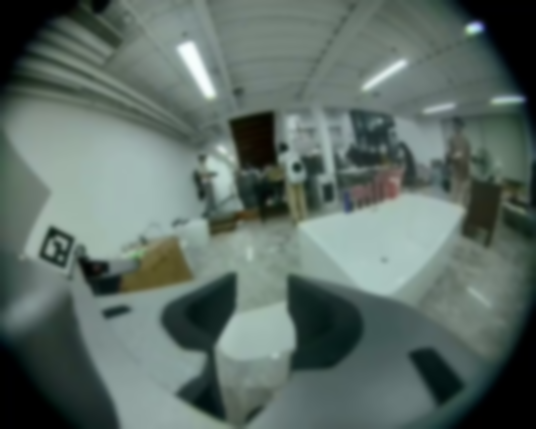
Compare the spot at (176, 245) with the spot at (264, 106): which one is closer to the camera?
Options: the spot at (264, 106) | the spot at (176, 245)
the spot at (176, 245)
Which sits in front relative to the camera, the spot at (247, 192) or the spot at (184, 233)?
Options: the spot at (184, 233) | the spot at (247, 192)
the spot at (184, 233)
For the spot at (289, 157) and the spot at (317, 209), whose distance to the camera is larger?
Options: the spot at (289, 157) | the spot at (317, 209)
the spot at (317, 209)
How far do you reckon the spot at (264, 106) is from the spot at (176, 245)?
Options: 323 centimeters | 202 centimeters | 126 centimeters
323 centimeters
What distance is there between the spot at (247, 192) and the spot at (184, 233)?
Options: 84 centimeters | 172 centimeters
172 centimeters
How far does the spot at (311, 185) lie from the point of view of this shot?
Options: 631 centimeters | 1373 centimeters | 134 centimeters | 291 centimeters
291 centimeters
